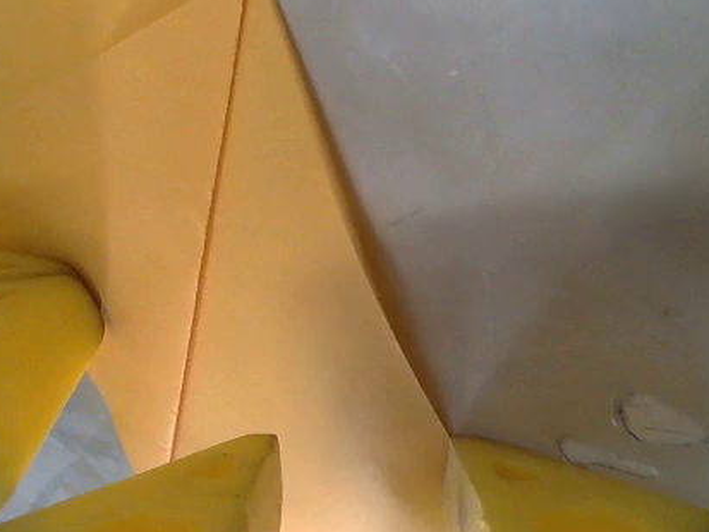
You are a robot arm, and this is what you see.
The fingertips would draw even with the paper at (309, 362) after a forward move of 12 mm.
